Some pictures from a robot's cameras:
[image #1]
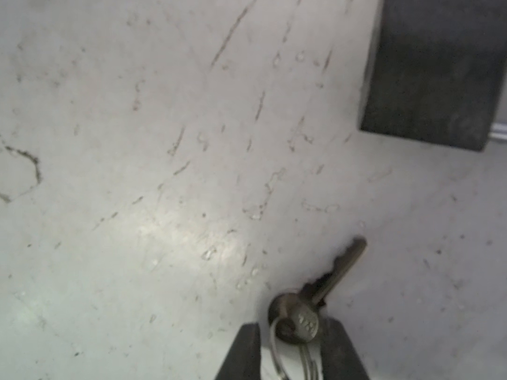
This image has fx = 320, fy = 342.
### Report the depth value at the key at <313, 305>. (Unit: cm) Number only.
9.7

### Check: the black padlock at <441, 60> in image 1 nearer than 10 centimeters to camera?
Yep.

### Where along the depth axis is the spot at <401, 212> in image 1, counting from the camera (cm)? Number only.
8.3

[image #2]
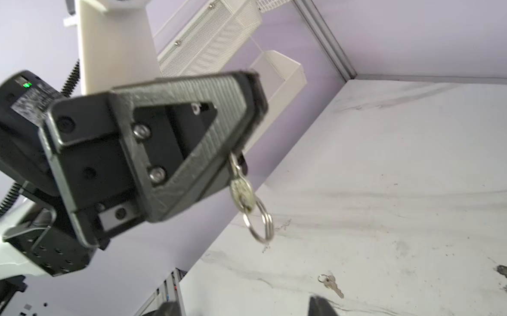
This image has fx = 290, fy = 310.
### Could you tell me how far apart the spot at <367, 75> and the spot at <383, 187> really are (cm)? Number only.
39.4

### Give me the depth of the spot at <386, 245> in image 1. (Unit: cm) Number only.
8.7

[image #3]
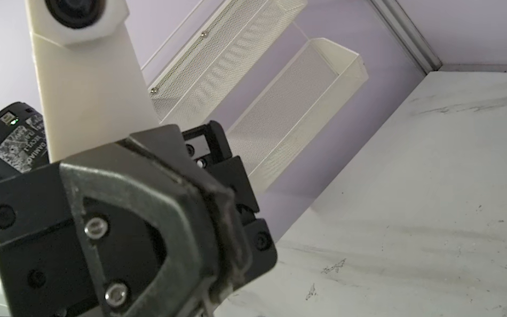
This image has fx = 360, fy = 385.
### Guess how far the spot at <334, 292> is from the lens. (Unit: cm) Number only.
58.9

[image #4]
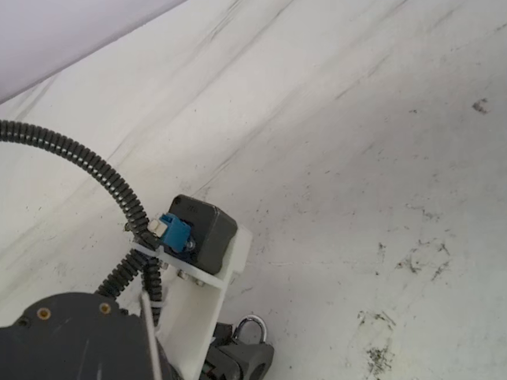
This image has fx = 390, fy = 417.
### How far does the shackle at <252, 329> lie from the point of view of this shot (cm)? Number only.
30.7

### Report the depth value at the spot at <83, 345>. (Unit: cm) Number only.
11.6

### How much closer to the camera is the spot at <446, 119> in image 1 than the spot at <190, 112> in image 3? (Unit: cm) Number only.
52.5

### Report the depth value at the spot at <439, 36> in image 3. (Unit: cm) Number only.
75.1

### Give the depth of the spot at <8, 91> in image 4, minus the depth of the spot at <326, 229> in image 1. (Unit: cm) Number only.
60.5

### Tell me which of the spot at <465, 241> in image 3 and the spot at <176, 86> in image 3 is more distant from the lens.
spot at <176, 86> in image 3

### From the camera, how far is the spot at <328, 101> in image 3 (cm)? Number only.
63.0

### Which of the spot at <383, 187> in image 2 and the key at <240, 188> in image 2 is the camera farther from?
spot at <383, 187> in image 2

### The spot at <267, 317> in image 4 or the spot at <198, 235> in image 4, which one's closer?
spot at <198, 235> in image 4

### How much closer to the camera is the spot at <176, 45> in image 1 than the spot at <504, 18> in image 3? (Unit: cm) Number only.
51.3

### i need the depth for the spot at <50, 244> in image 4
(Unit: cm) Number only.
46.0

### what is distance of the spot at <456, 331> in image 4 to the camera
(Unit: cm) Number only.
25.7

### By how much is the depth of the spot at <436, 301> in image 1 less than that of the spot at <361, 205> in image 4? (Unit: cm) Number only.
21.9

